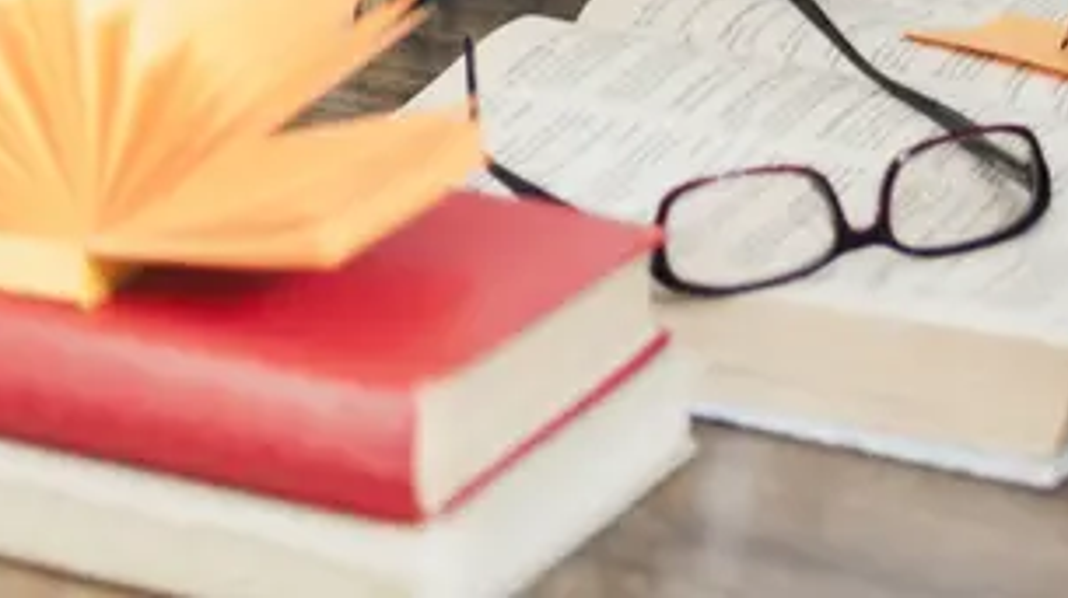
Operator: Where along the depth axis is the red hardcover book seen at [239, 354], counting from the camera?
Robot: 1.147m.
